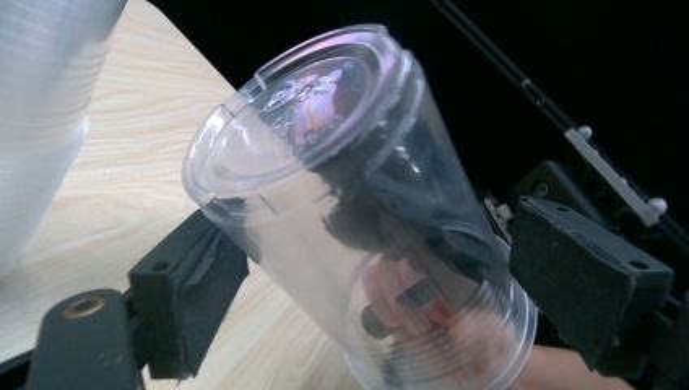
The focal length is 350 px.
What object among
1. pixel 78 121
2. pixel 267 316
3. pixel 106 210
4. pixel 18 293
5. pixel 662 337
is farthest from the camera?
pixel 267 316

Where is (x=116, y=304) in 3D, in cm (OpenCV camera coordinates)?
(-4.0, 2.0, 6.2)

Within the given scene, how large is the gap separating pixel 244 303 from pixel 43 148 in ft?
0.581

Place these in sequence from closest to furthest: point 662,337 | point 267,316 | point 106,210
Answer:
point 662,337
point 106,210
point 267,316

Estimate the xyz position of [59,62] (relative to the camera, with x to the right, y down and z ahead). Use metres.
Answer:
(-0.094, -0.044, 0.115)

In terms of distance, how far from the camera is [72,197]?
230mm

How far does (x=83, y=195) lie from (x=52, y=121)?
0.436 ft

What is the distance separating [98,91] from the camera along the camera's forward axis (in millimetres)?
322

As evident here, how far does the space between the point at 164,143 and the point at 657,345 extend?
364mm

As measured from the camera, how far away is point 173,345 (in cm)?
6.6

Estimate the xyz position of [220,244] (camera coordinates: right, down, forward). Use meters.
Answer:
(-0.028, 0.012, 0.081)

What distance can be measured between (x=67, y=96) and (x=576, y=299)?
167 mm

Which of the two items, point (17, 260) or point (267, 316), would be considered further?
point (267, 316)

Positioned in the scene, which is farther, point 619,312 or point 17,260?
point 17,260

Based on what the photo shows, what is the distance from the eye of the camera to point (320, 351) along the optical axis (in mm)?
292

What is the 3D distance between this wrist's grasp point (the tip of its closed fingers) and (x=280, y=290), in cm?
22.1

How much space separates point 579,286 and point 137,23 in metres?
0.575

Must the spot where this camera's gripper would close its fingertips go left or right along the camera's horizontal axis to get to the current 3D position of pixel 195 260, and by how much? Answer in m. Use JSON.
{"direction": "left", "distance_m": 0.041}

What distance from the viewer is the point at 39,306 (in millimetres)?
177

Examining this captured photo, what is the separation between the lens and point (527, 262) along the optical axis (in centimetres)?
8.9

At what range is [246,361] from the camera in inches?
9.32

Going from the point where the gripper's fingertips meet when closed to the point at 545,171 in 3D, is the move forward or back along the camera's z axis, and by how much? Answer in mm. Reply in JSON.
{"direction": "forward", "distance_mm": 63}

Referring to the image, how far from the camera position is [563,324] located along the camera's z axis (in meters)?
0.077

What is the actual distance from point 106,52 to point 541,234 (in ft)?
0.523

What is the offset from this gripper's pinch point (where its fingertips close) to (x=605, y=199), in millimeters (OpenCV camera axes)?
(113, -4, 52)

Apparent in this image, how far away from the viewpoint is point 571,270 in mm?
74

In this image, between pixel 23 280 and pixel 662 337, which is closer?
pixel 662 337
